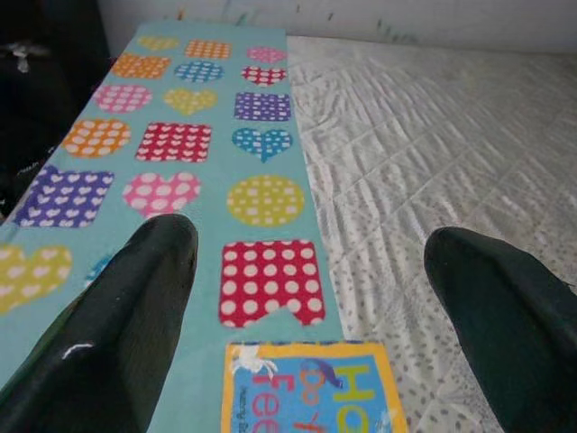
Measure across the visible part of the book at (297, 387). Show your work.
Physical size ≈ 18.0 cm
Edges: (224, 387), (396, 387)
Apparent size = 396 - 224 = 172 px
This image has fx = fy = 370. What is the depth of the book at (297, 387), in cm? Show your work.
Distance from the camera = focal length * physical size / apparent size = 370 * 18.0 / 172 = 38.7 cm
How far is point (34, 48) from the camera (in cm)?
94.2
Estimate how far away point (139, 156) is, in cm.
67.2
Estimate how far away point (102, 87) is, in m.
0.83
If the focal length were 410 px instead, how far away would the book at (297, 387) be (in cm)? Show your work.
Distance from the camera = focal length * physical size / apparent size = 410 * 18.0 / 172 = 42.9 cm
